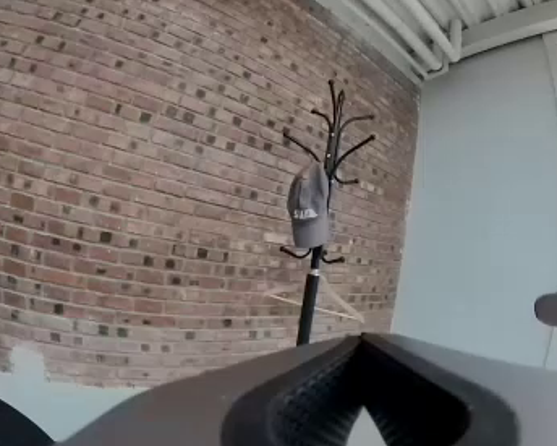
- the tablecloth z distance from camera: can't see any tablecloth
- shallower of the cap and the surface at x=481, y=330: the cap
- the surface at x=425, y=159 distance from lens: 170 cm
